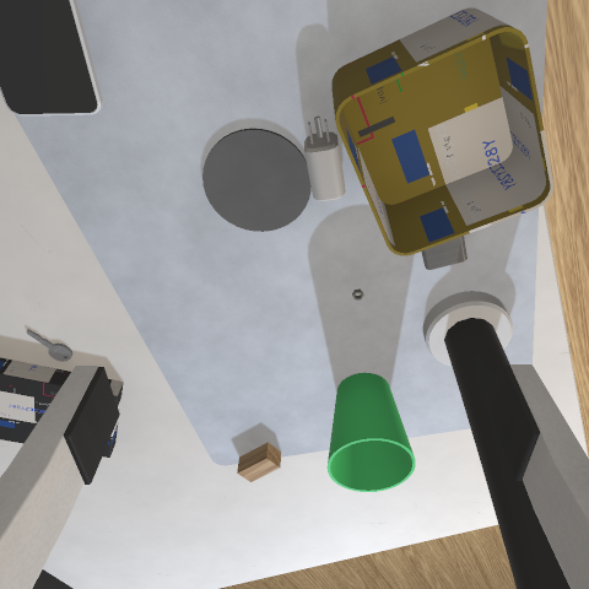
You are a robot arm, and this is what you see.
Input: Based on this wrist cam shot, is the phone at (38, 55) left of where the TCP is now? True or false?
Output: true
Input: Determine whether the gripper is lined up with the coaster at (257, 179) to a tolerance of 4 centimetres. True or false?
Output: false
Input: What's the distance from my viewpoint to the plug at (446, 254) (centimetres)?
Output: about 46.3 centimetres
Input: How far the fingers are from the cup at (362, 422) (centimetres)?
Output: about 38.8 centimetres
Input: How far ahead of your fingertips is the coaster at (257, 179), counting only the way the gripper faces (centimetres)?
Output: about 31.5 centimetres
